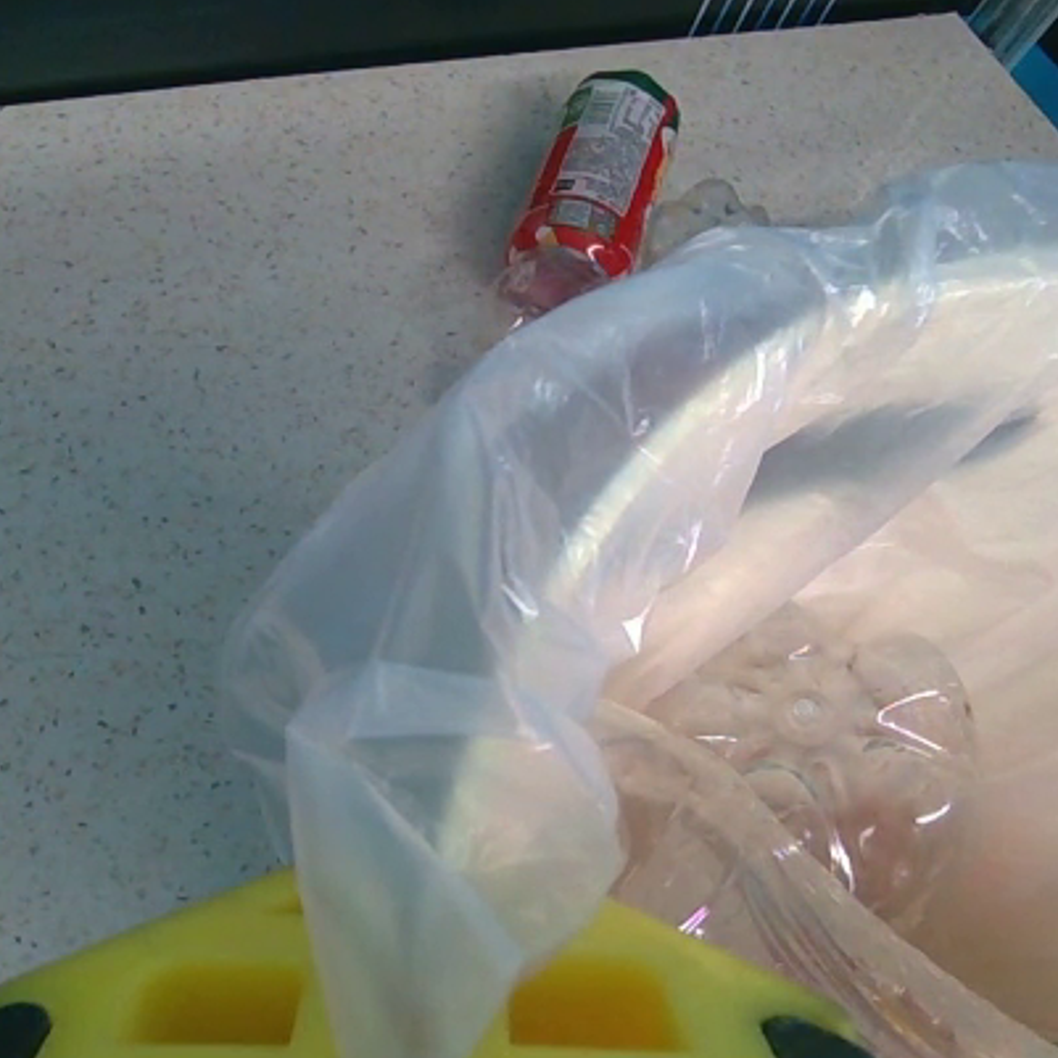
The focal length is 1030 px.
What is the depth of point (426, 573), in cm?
8.5
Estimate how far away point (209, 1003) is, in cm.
7.2
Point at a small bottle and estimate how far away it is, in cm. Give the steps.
Location: (579, 236)
Edge pixels: (537, 180), (644, 225)
Span in pixels = √((644 − 537)² + (225 − 180)²) = 116 px
Actual span ≈ 5.5 cm
Distance = focal length × actual span / span in pixels = 1030 × 5.5 / 116 = 48.8 cm
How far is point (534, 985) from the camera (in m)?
0.070
